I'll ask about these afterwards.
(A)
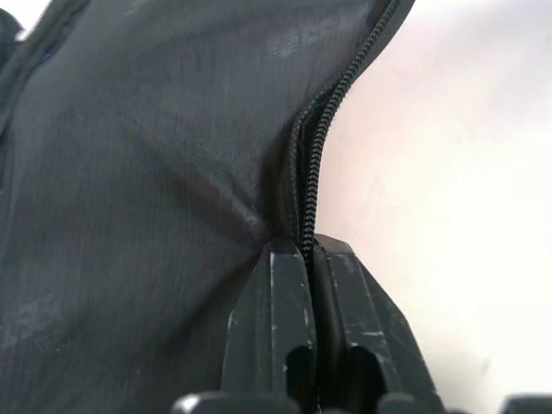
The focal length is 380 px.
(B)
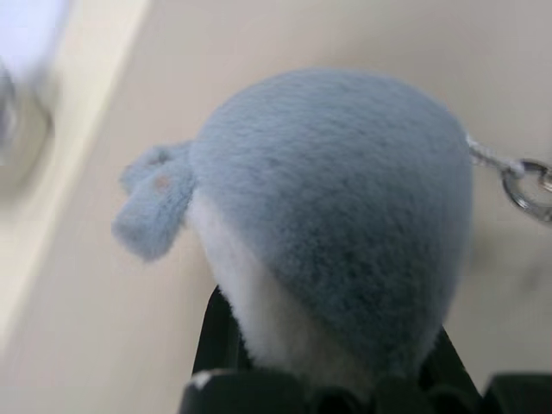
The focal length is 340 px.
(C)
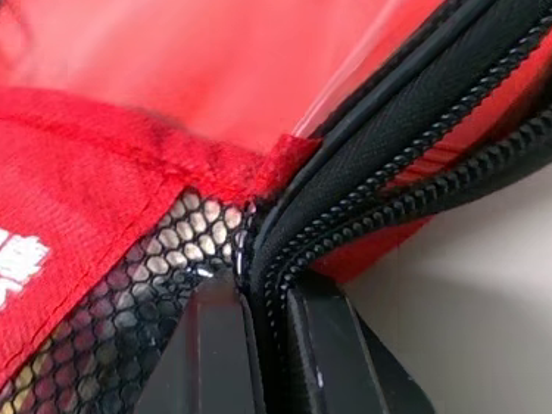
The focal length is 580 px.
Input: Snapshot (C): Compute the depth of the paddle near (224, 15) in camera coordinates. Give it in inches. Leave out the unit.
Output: 4.9
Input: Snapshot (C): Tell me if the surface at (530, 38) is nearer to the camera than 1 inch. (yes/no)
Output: No.
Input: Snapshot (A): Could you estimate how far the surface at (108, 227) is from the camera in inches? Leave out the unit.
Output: 4.3
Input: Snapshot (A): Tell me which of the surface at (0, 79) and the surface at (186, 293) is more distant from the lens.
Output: surface at (0, 79)
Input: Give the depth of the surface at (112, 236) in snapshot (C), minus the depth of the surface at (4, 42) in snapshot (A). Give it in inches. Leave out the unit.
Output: -3.6
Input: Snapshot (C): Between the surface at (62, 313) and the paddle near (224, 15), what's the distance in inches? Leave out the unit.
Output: 2.7
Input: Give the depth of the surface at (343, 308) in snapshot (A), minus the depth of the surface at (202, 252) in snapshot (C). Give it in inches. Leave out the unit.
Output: -1.2
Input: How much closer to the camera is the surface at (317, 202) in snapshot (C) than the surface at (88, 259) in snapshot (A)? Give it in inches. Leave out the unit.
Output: 1.1
